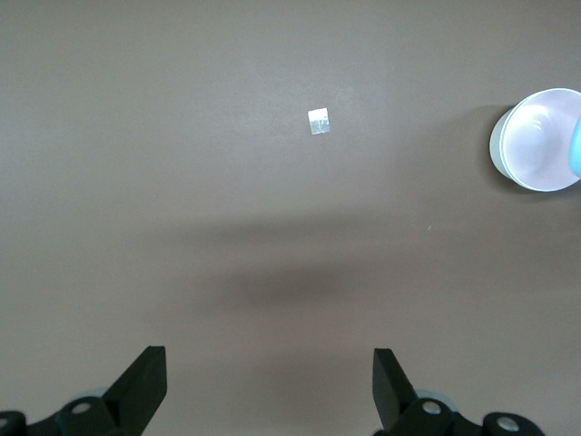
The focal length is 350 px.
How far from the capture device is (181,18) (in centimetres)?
43.2

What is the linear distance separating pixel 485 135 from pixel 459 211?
0.104 metres

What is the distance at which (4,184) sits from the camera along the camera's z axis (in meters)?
0.473

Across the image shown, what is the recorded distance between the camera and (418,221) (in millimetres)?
484

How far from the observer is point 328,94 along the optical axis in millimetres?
450

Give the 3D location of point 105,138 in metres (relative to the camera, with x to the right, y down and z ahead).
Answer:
(-0.247, -0.110, 0.460)

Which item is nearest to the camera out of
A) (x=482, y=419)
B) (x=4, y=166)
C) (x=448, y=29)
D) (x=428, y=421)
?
(x=428, y=421)

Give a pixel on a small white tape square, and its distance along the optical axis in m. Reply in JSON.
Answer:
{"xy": [318, 121], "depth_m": 0.456}

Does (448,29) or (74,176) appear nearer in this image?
(448,29)

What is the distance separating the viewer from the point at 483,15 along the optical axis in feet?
1.417

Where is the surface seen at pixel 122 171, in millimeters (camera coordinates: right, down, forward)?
(-229, -68, 469)

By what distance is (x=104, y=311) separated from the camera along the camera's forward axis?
1.674 feet

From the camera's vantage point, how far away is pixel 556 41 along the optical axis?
0.438 m

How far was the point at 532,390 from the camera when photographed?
1.754ft

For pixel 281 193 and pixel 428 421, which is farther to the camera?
pixel 281 193

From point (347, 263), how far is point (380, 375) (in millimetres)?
363

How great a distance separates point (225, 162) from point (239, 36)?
0.156m

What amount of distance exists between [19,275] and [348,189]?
1.581ft
